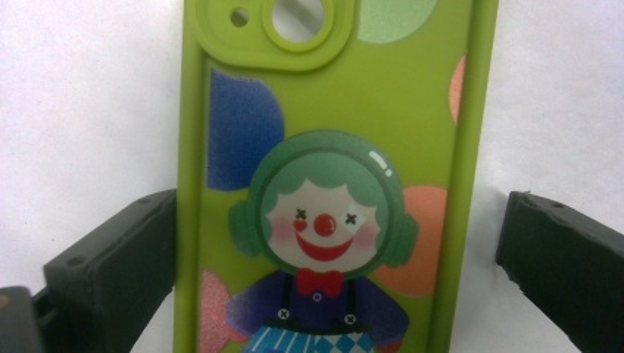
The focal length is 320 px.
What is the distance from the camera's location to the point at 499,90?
0.304 ft

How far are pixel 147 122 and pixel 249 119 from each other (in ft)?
0.11

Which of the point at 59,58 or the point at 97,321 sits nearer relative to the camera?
the point at 97,321

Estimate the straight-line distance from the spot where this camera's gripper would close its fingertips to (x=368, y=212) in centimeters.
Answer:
3.0

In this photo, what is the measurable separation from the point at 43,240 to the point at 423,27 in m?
0.12

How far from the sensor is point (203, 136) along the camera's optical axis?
81 mm

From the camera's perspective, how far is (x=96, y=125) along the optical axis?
0.304 ft

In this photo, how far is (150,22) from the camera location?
8.9 cm

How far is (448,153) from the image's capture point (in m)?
0.08

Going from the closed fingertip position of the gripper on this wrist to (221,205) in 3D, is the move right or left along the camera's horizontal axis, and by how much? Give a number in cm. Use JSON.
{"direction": "left", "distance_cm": 3.2}

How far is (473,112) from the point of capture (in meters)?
0.08

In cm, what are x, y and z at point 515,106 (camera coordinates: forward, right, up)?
(9.3, 6.0, 2.0)

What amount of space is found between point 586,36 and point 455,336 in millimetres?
97

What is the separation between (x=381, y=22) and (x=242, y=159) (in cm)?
4.9

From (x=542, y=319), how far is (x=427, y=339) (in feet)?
0.14

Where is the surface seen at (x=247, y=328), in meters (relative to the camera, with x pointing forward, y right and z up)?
(0.088, -0.018, -0.042)

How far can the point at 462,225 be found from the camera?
84mm

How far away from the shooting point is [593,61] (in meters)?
0.09

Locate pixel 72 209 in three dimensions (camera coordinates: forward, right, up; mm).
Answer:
(95, -72, -10)

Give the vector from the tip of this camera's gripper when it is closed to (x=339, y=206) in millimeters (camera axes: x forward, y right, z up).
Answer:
(-29, -2, -1)

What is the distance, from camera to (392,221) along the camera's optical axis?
0.08 meters

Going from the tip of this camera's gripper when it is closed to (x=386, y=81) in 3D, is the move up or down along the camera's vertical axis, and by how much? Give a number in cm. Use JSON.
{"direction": "up", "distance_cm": 3.0}

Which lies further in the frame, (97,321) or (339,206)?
(339,206)

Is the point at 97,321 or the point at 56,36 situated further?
the point at 56,36

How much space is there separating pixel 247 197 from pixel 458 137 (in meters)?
0.06
